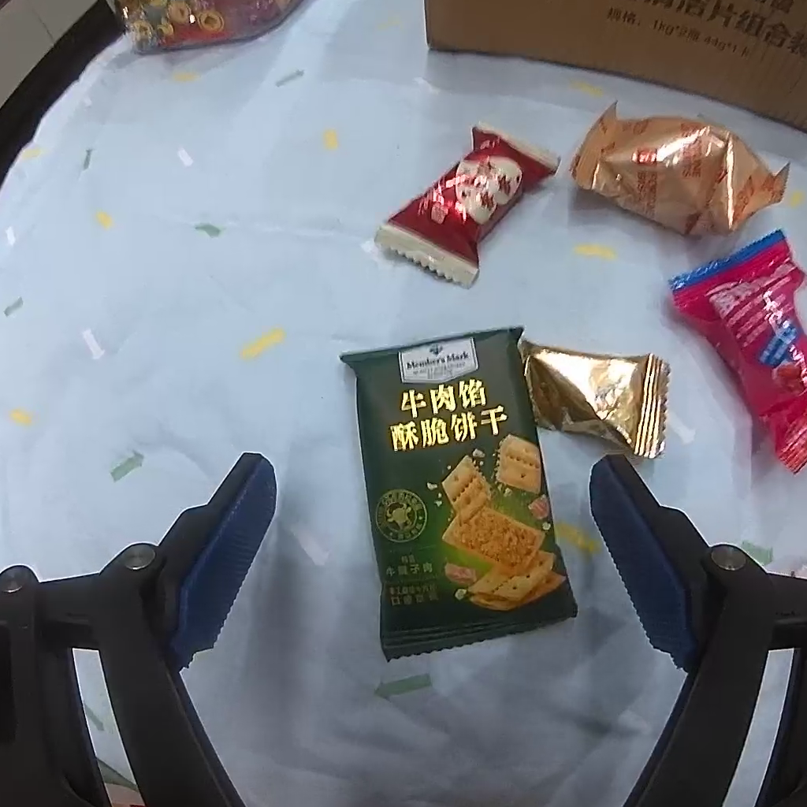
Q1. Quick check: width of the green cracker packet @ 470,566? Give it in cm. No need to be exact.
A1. 5cm

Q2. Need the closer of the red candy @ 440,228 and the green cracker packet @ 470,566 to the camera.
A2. the green cracker packet

